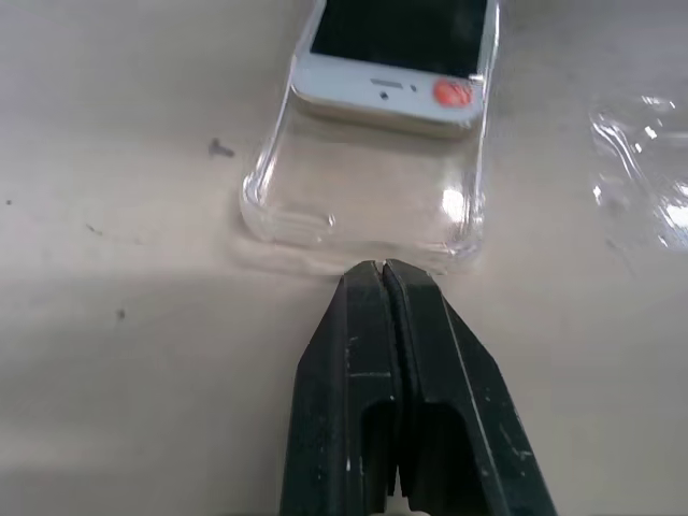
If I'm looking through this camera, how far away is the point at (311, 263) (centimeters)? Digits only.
10.2
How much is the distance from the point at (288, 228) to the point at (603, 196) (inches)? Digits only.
3.4
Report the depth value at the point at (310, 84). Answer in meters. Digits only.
0.117
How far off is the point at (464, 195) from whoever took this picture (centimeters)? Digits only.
11.0
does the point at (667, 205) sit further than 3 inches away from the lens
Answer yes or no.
Yes
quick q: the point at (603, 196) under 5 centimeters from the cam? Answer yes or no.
No
